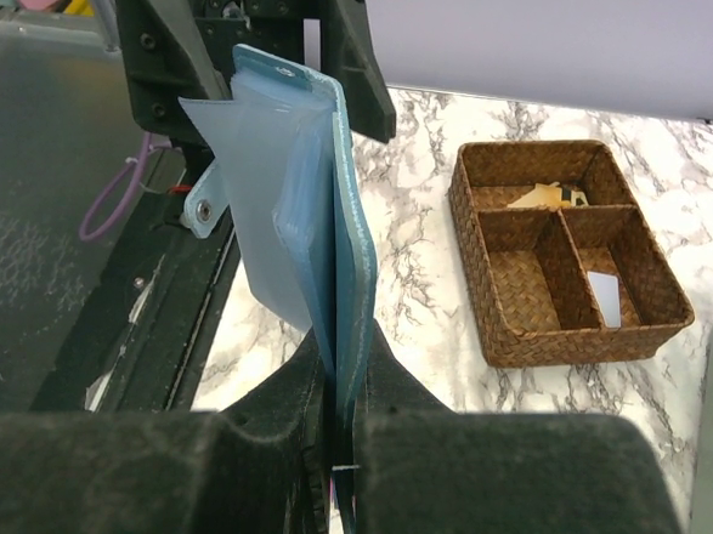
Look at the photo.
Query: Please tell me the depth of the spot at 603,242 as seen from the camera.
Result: about 570 mm
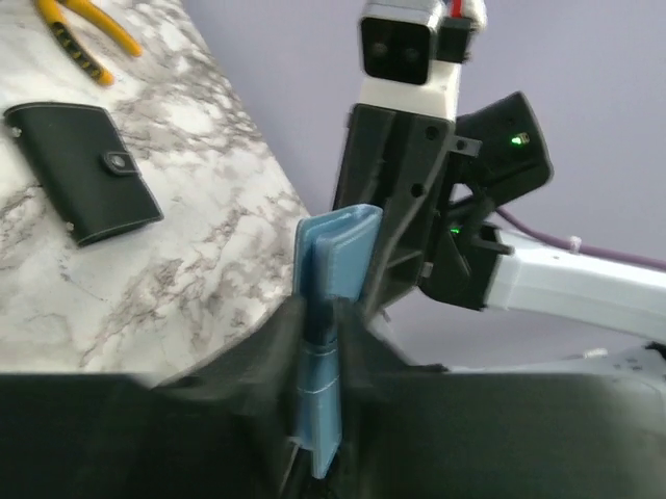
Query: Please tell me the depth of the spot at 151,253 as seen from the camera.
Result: about 356 mm
